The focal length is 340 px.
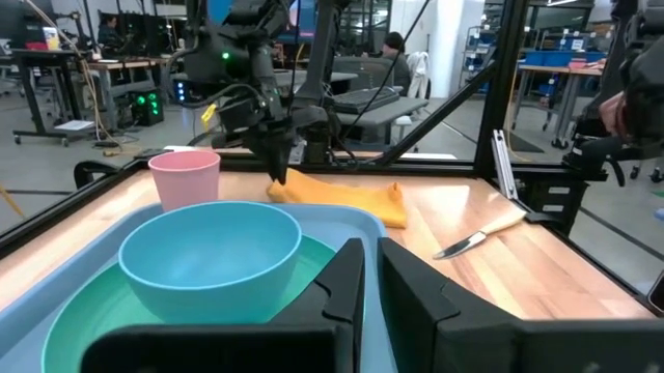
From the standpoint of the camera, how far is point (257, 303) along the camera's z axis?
257 mm

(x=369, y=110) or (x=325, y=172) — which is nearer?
(x=325, y=172)

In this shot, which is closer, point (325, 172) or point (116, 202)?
point (116, 202)

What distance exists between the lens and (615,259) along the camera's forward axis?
1.894 metres

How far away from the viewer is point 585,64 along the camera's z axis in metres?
3.531

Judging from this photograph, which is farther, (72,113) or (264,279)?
(72,113)

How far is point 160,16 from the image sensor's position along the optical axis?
4.395 m

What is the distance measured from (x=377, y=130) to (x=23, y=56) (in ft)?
14.020

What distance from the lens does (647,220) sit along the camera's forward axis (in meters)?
2.377

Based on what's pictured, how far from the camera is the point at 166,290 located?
22.4 cm

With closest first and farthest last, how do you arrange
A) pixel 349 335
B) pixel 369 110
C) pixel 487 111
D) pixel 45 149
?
pixel 349 335
pixel 487 111
pixel 369 110
pixel 45 149

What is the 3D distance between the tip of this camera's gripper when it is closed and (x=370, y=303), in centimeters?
25.3

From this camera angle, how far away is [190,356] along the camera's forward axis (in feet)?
0.118

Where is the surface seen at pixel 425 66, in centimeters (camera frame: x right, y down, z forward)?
(93.8, -127.0, 344.4)

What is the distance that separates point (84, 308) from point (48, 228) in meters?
0.252

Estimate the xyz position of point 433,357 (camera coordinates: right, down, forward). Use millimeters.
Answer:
(18, 31, 60)

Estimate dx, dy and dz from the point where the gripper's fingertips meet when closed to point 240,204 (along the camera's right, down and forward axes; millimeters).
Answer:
(-109, -4, 242)

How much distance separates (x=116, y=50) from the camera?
4.062 m

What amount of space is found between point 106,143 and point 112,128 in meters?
0.377

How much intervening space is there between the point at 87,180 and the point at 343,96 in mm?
750

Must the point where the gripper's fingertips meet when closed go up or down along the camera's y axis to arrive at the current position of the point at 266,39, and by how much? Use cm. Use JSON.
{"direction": "up", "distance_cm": 22.9}

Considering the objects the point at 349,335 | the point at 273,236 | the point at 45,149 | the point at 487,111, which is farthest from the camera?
the point at 45,149

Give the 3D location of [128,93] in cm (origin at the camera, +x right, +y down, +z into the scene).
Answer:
(-262.2, -122.3, 422.0)

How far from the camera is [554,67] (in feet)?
11.707

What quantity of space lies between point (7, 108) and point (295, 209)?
5.936 m

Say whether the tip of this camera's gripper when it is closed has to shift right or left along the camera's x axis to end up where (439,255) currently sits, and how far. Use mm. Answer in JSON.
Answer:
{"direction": "right", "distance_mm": 125}

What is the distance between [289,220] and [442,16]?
15.853 feet
